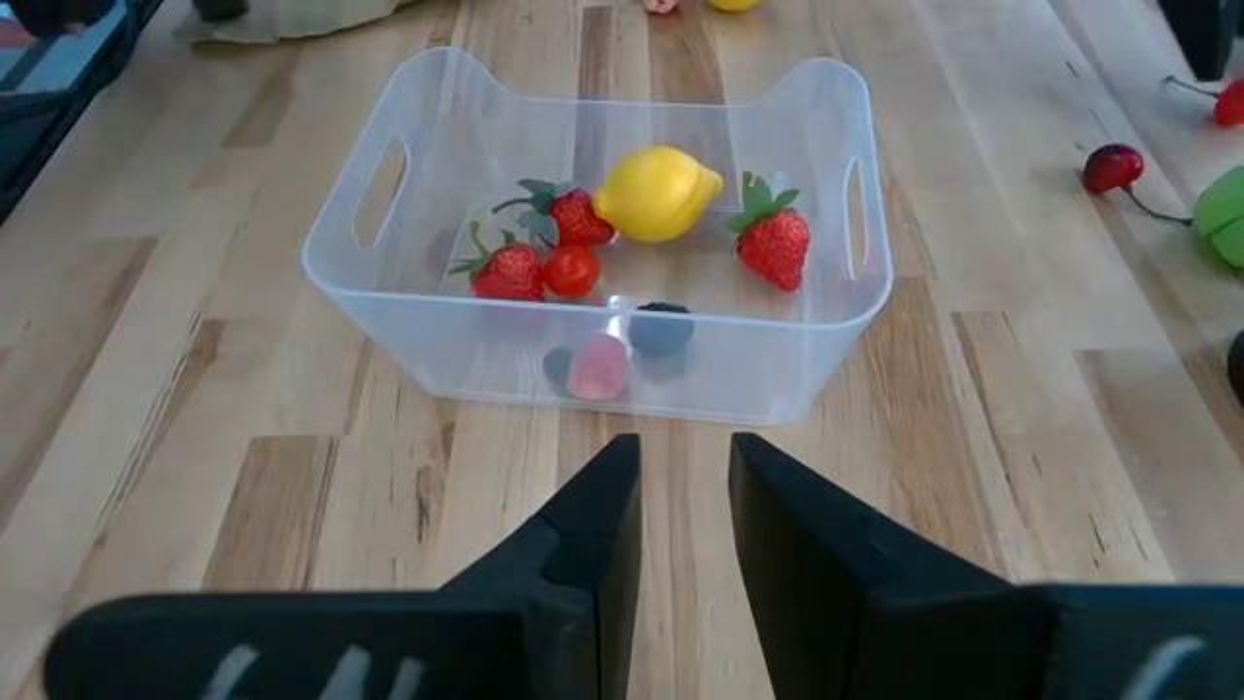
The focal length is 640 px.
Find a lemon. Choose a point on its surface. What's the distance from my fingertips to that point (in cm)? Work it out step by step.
Where the fingertips would meet: pixel (695, 461), depth ≈ 10.9 cm
Lemon: pixel (657, 195), depth ≈ 27.6 cm
Ahead = object depth - fingertip depth = 27.6 - 10.9 = 16.7 cm
Right of the fingertips ≈ 0.0 cm
Down from the fingertips ≈ -8.7 cm
Distance = √(ahead² + right² + down²) = √(16.7² + 0.0² + (-8.7)²) = 18.8 cm
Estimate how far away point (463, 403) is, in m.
0.273
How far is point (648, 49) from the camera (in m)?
0.409
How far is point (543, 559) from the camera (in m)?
0.064
